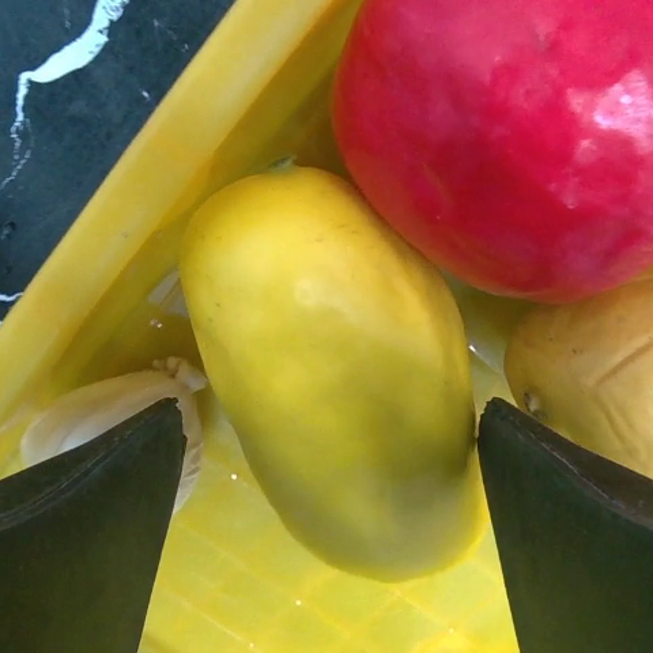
> Give me the direct distance from the red fruit at [554, 123] to the small tan garlic at [105, 402].
11.5 cm.
> Estimate the physical length of the yellow fruit at [321, 306] from the picture.
10.8 cm.
> Planning a pinch grasp on the yellow fruit at [321, 306]: how wide is it?
5.8 cm.
> Which one is closer up, the red fruit at [554, 123] or the yellow fruit at [321, 306]?
The red fruit.
